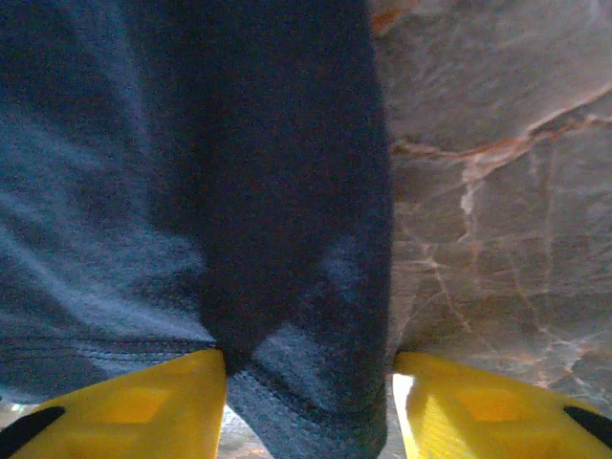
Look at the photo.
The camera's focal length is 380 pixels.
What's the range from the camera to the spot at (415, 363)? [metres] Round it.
The spot at (415, 363) sits about 0.08 meters away.

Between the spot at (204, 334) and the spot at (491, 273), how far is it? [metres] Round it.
About 0.07 meters.

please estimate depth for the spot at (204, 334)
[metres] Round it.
I'd say 0.09 meters.

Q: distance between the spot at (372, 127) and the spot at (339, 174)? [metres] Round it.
Estimated: 0.01 meters.

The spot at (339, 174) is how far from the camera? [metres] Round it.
About 0.06 meters from the camera.

